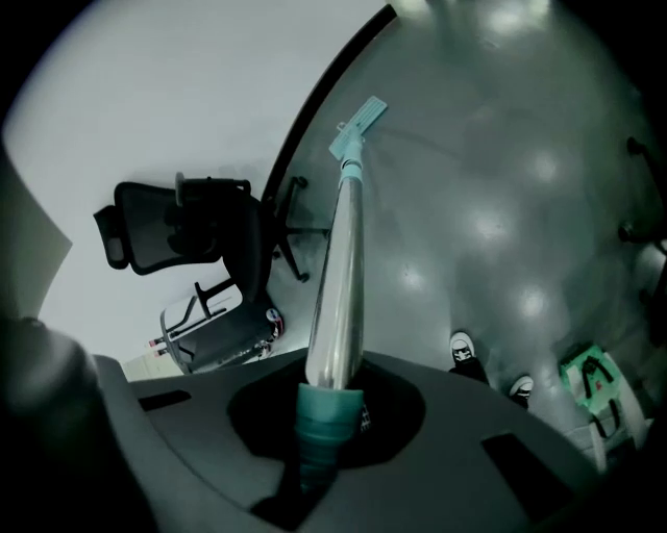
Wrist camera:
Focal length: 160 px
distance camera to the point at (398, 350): 78 cm.
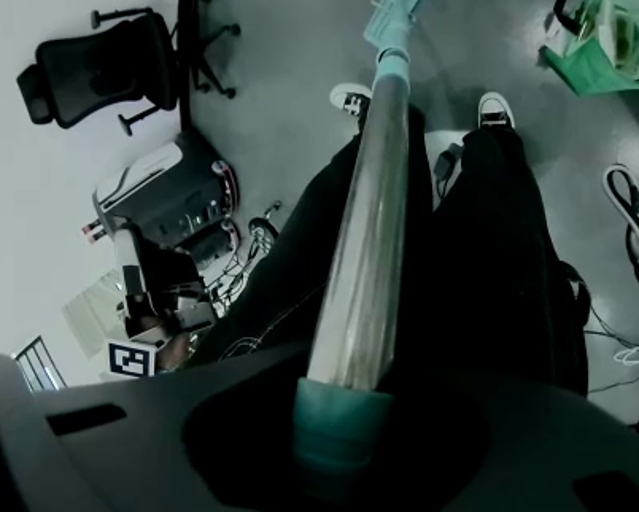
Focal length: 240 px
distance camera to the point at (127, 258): 25 cm.
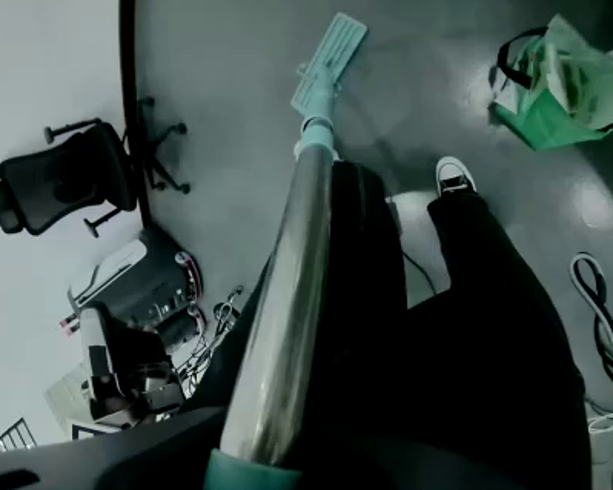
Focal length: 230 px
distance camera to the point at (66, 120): 92 cm.
